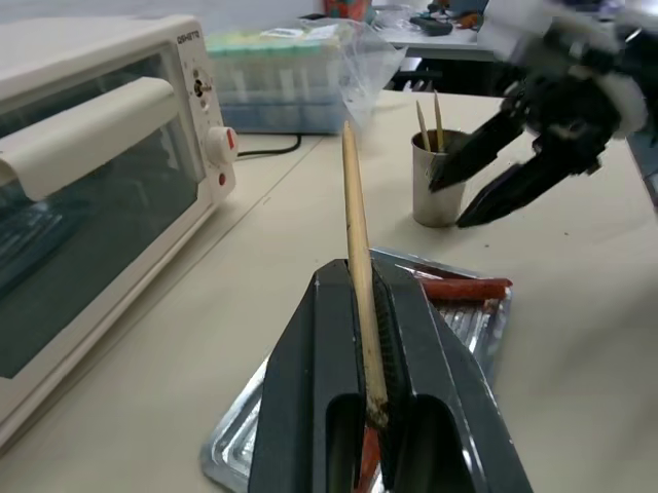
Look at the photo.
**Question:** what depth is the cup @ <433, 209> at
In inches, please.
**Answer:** The camera is 15.6in from the cup @ <433, 209>.

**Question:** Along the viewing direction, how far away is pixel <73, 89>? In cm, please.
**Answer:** Looks like 25.8cm.

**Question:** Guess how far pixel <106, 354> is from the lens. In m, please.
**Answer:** Approximately 0.306m.

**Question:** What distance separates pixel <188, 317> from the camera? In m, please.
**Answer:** Pixel <188, 317> sits about 0.334m away.

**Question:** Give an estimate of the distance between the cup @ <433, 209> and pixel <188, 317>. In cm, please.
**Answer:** Straight line: 24.5cm.

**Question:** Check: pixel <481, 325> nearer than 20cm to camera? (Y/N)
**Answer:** N

